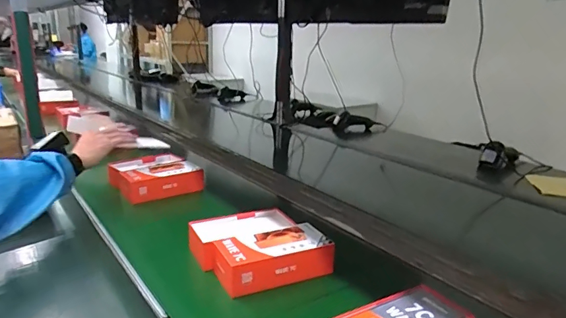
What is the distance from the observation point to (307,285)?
0.692 m

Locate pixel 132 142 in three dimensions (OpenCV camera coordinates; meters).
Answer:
(-0.352, -0.039, 1.026)

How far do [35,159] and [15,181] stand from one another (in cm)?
6.4

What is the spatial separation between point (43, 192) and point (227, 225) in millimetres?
338

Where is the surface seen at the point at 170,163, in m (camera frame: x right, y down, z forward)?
(-0.295, 0.013, 1.150)

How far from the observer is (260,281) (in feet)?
2.228

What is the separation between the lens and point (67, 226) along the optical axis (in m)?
0.840

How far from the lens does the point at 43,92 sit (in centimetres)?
233.5

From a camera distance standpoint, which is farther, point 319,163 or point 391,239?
point 319,163

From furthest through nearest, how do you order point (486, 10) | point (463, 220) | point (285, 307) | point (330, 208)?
point (463, 220), point (486, 10), point (330, 208), point (285, 307)

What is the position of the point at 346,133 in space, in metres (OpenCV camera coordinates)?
(0.278, -0.111, 1.917)

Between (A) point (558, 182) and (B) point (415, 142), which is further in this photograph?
(B) point (415, 142)

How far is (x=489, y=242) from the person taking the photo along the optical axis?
4.340 feet

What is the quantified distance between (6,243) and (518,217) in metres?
1.281

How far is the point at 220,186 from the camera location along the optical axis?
1.573 metres

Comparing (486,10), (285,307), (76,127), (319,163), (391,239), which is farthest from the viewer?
(319,163)

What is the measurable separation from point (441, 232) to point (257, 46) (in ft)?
5.024

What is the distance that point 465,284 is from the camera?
28.03 inches

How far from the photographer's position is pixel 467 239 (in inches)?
52.43

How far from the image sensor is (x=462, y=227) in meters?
1.324

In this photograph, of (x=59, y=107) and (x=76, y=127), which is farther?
(x=59, y=107)

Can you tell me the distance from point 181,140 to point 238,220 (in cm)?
85.3

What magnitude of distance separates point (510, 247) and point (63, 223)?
120.3 cm
